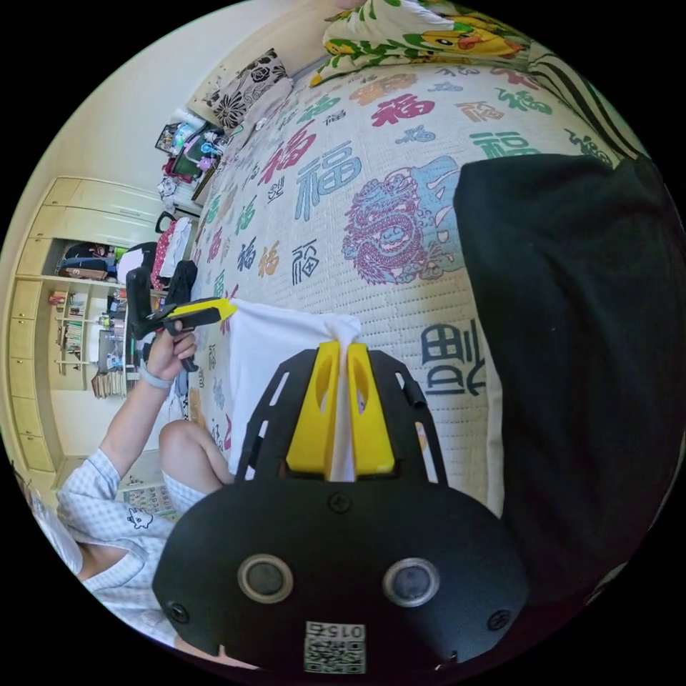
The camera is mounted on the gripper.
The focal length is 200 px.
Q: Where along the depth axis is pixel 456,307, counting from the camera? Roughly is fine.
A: roughly 0.15 m
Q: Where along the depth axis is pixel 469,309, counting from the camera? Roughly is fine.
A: roughly 0.14 m
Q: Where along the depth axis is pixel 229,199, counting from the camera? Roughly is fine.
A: roughly 0.51 m
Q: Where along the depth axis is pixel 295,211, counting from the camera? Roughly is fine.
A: roughly 0.27 m
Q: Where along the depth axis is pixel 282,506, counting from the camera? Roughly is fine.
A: roughly 0.04 m
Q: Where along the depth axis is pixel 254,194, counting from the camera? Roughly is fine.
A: roughly 0.37 m
